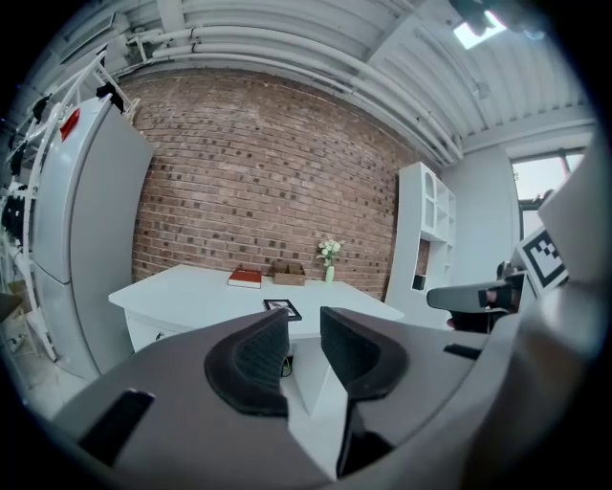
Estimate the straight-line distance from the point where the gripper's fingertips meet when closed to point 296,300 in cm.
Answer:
58.1

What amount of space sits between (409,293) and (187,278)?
1.545m

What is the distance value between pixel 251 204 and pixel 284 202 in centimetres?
22.0

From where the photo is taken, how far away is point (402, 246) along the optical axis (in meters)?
1.169

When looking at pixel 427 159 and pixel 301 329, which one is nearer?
pixel 301 329

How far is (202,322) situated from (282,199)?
0.835 metres

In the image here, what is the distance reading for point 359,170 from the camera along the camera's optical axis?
1163 mm

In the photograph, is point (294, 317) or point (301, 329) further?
point (294, 317)

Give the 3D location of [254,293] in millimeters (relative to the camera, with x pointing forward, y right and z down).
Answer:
(633, -229, 242)

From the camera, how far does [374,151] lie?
122.2 centimetres

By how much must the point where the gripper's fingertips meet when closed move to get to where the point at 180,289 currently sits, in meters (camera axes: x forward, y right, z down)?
(0.356, -0.511, 0.143)

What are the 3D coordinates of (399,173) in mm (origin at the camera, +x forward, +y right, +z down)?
(1261, 992, -707)

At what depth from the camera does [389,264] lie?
1321 mm

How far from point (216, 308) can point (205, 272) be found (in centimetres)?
43.5

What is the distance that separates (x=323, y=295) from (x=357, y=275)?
0.557 meters

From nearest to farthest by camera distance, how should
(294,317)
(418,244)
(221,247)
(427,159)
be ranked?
(294,317), (221,247), (418,244), (427,159)

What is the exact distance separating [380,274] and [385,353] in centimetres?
145.3

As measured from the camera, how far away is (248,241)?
909 millimetres

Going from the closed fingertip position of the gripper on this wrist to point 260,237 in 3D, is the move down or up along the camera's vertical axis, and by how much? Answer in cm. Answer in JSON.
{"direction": "up", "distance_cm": 7.8}

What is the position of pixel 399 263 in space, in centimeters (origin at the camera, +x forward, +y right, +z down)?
(117.3, 87.2, 20.3)

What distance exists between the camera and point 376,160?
4.032 feet

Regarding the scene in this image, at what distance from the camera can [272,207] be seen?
94.8 cm

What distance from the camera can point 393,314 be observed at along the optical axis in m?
0.587

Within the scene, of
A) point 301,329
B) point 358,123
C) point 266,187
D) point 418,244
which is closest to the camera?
point 301,329

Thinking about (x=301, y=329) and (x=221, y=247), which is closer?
(x=301, y=329)

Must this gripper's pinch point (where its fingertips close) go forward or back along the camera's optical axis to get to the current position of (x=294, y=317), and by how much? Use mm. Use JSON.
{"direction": "forward", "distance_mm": 354}

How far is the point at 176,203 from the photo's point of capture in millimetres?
744
